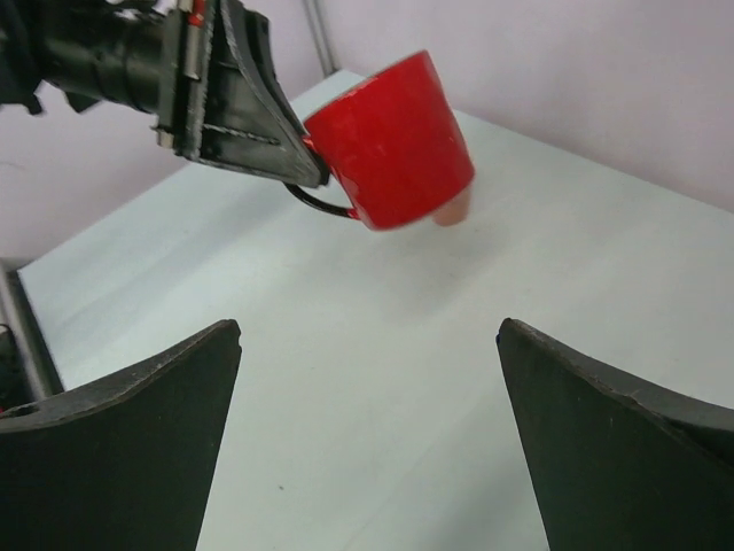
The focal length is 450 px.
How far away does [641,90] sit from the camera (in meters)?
0.505

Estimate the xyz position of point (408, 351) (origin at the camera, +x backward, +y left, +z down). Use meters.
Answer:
(-0.485, -0.040, 0.079)

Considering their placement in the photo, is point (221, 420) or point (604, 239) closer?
point (221, 420)

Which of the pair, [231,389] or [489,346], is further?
[489,346]

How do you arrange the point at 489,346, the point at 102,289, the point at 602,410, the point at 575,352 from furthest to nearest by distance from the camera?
the point at 102,289, the point at 489,346, the point at 575,352, the point at 602,410

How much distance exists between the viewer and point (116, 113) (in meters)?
0.758

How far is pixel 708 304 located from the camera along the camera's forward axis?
0.448 meters

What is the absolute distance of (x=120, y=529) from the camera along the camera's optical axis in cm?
8.0

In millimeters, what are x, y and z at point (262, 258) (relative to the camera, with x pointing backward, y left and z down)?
(-625, 153, -27)

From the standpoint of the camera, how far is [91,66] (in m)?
0.283

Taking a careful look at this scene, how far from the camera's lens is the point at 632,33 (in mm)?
477

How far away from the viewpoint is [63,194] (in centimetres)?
76.7

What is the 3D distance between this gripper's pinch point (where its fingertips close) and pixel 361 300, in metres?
0.393

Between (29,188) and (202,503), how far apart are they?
833mm

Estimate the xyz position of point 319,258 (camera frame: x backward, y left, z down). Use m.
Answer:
(-0.602, 0.070, -0.026)

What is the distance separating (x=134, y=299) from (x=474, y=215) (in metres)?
0.484

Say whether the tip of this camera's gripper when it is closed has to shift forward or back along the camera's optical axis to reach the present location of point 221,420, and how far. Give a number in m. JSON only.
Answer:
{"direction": "back", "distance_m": 0.018}

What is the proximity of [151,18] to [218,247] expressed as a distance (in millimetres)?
412

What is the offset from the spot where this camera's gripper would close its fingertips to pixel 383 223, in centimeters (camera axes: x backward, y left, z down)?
(-13.1, -0.8, -5.1)

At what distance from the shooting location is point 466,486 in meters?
0.389

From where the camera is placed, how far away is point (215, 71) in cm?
27.6

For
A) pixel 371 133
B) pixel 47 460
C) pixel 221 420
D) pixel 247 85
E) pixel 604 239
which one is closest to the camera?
pixel 47 460

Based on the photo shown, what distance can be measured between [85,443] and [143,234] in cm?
73.1

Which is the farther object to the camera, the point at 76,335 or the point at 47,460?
the point at 76,335

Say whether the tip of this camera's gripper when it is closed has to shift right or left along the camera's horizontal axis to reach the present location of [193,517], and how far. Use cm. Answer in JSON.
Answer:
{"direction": "left", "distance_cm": 4.3}

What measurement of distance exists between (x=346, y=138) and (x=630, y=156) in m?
0.467
